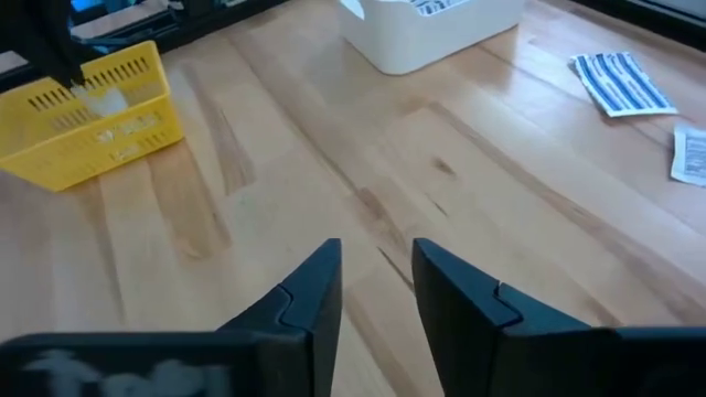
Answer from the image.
Prompt: Should the gripper go up or down in the onboard camera view so it's aimed squarely at the blue-and-white striped packet at (619, 84)?
Response: up

Prompt: how much distance between gripper fingers and the small white packet at (690, 137)
Response: approx. 0.305 m

Prompt: Does the blue-and-white striped packet at (619, 84) sit on the left-hand side of the gripper in this picture?
Response: nope

Prompt: how far do I still have to push forward to be even with the blue-and-white striped packet at (619, 84)
Response: approx. 0.238 m

